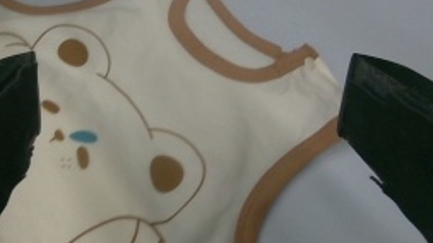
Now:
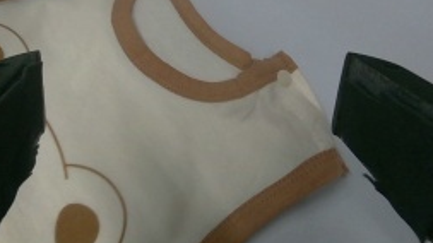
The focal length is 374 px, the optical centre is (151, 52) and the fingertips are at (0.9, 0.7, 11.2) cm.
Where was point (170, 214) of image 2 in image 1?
[236, 160]
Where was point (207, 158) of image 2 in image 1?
[257, 121]
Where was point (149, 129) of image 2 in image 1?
[210, 102]
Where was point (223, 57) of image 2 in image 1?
[260, 50]
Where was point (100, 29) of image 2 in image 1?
[160, 31]
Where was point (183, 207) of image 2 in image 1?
[245, 155]
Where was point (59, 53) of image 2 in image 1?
[130, 50]
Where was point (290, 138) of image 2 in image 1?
[318, 104]
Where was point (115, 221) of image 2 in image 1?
[195, 166]
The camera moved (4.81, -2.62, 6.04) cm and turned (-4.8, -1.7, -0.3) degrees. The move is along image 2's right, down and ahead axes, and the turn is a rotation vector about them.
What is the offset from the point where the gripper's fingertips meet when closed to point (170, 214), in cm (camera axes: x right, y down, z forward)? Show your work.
Same point in image 1: (236, 160)
Lens distortion: small
Corrected for the turn = (236, 160) rotated by (4.8, 1.7, 0.3) degrees = (245, 128)
Parallax in y = 128 − 214 = -86 px
Pixels from centre = 128 − 52 = 76 px
Depth = (focal length × move down − pixels from centre × move ahead) ÷ parallax = (374 × (-2.62) − 76 × 6.04) ÷ (-86) = (-979.88 − 459.04) ÷ (-86) = -1438.92 ÷ (-86) = 16.7 cm
Right of the camera = (x − centre x) × depth ÷ focal length = (170 − 151) × 16.7 ÷ 374 = 0.8 cm
Down from the camera = (y − centre y) × depth ÷ focal length = (214 − 52) × 16.7 ÷ 374 = 7.2 cm
Offset = (right, down, depth) − fingertips = (0.8, 7.2, 16.7) − (0.9, 0.7, 11.2) = (-0.1, 6.5, 5.5) cm
Between the fingers? no
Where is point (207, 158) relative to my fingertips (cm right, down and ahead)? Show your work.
Same point in image 1: (257, 121)
Lens distortion: small
Corrected for the turn = (257, 121) rotated by (4.8, 1.7, 0.3) degrees = (267, 90)
Parallax in y = 90 − 158 = -68 px
Pixels from centre = 90 − 52 = 38 px
Depth = (focal length × move down − pixels from centre × move ahead) ÷ parallax = (374 × (-2.62) − 38 × 6.04) ÷ (-68) = (-979.88 − 229.52) ÷ (-68) = -1209.4 ÷ (-68) = 17.8 cm
Right of the camera = (x − centre x) × depth ÷ focal length = (207 − 151) × 17.8 ÷ 374 = 2.7 cm
Down from the camera = (y − centre y) × depth ÷ focal length = (158 − 52) × 17.8 ÷ 374 = 5.0 cm
Offset = (right, down, depth) − fingertips = (2.7, 5.0, 17.8) − (0.9, 0.7, 11.2) = (1.8, 4.3, 6.6) cm
Between the fingers? no
